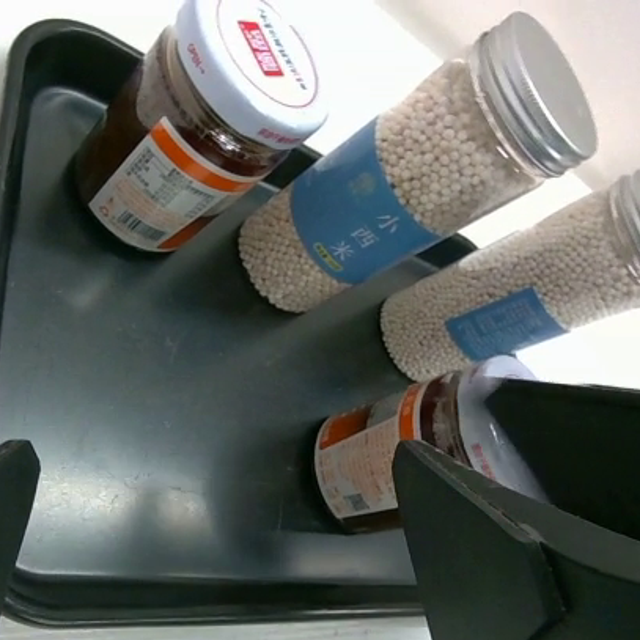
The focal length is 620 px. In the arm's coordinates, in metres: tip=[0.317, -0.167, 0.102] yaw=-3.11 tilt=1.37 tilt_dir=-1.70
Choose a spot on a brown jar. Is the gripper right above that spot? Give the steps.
Brown jar: at (217, 102)
Spot straight below the gripper: (62, 517)
Error right in the picture ≈ -0.002 m
Error up in the picture ≈ 0.115 m
Picture right, in the arm's axes = (cos(yaw), sin(yaw)) = (cos(-3.11), sin(-3.11)) = (-1.000, -0.032)
Picture up, in the arm's axes = (-sin(yaw), cos(yaw)) = (0.032, -1.000)
Move = error right × picture right + error up × picture up = -0.002 × (-1.000, -0.032) + 0.115 × (0.032, -1.000) = (0.006, -0.115) m
Target = tip + move = (0.317, -0.167) + (0.006, -0.115) = (0.323, -0.282) m
Distance to move = √(0.006² + (-0.115)²) = 0.115 m
Lined up (within 0.02 m)? 0.115 ≥ 0.02, so no
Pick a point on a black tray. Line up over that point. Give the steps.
Black tray: at (169, 397)
Spot straight below the gripper: (62, 517)
Error right in the picture ≈ 0.039 m
Error up in the picture ≈ 0.055 m
Picture right, in the arm's axes = (cos(yaw), sin(yaw)) = (cos(-3.11), sin(-3.11)) = (-1.000, -0.032)
Picture up, in the arm's axes = (-sin(yaw), cos(yaw)) = (0.032, -1.000)
Move = error right × picture right + error up × picture up = 0.039 × (-1.000, -0.032) + 0.055 × (0.032, -1.000) = (-0.037, -0.056) m
Target = tip + move = (0.317, -0.167) + (-0.037, -0.056) = (0.280, -0.223) m
Distance to move = √((-0.037)² + (-0.056)²) = 0.067 m
Lined up before moving (within 0.02 m)? 0.067 ≥ 0.02, so no
